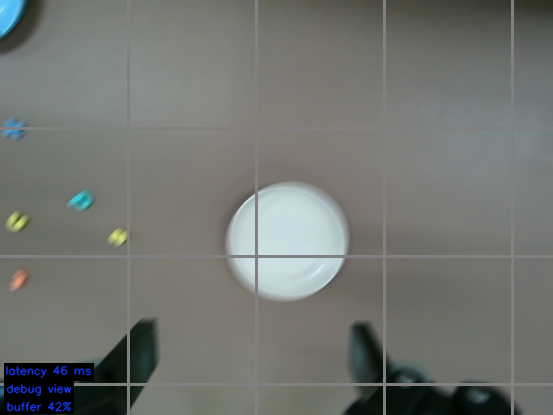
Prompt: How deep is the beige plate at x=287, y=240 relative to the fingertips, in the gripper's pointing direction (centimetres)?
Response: 41.1 cm

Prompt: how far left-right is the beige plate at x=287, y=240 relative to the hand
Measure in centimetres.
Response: 3.0 cm right

